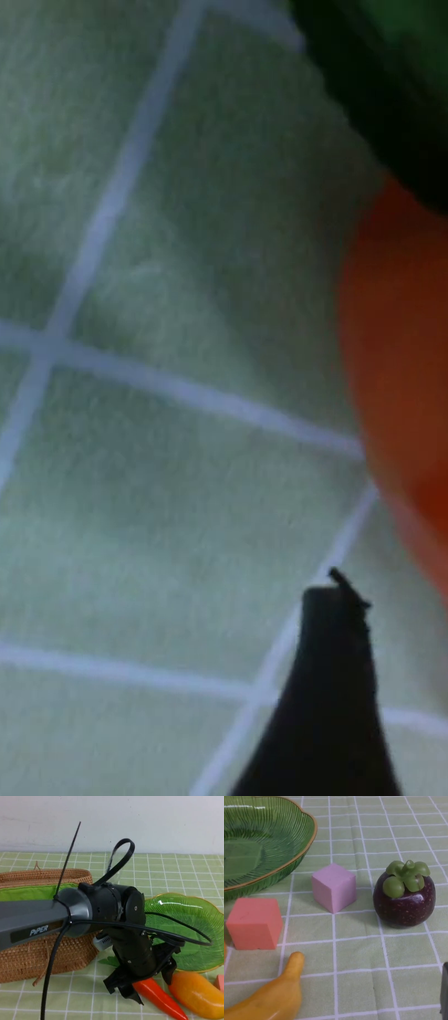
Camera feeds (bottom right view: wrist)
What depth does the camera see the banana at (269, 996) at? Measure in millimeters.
203
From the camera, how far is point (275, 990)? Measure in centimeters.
21.0
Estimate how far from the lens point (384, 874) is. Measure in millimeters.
275
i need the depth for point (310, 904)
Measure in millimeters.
323
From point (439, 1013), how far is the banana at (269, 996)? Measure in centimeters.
13.0
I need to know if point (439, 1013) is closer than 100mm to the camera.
no
